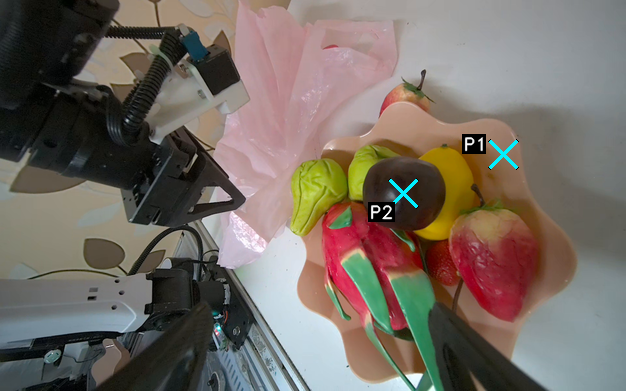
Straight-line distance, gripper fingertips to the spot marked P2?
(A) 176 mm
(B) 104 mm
B
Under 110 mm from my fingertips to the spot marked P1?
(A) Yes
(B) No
B
